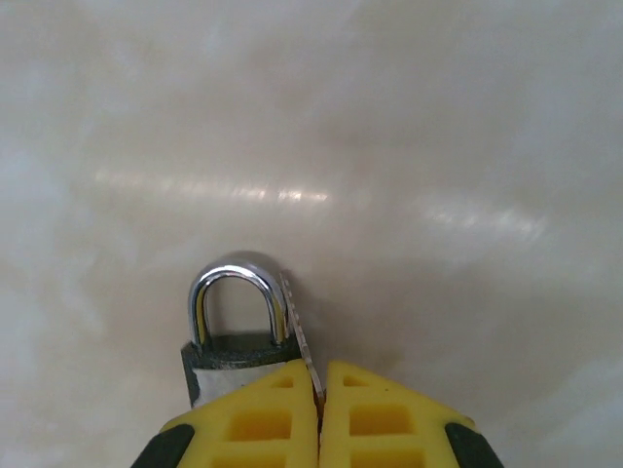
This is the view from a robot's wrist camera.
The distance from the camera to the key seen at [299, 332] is 9.7 centimeters.
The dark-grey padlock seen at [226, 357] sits 9.8 centimeters from the camera.
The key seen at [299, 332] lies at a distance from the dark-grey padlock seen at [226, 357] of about 2.0 centimeters.
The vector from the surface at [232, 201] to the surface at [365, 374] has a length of 5.3 centimeters.
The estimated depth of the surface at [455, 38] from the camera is 8.5 centimeters.
